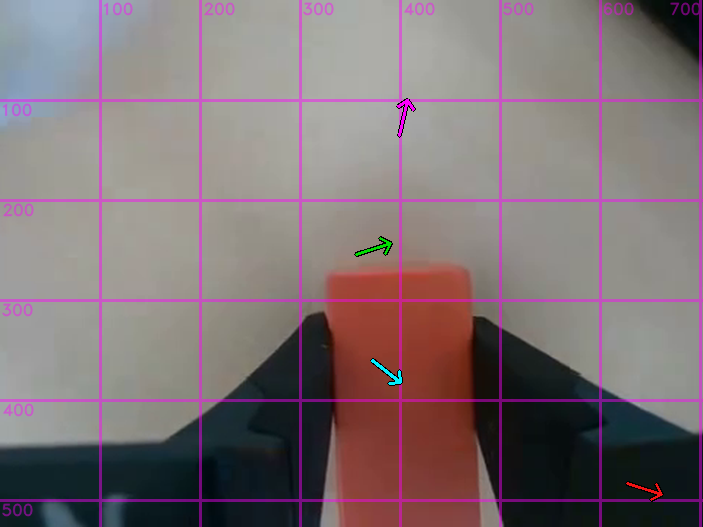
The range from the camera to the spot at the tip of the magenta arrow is 115 millimetres.
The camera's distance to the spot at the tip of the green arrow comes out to 118 millimetres.
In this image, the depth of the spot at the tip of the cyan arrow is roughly 93 millimetres.
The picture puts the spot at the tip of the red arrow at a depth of 44 millimetres.
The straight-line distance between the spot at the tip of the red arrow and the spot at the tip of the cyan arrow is 53 millimetres.
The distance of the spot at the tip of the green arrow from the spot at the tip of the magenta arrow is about 36 millimetres.
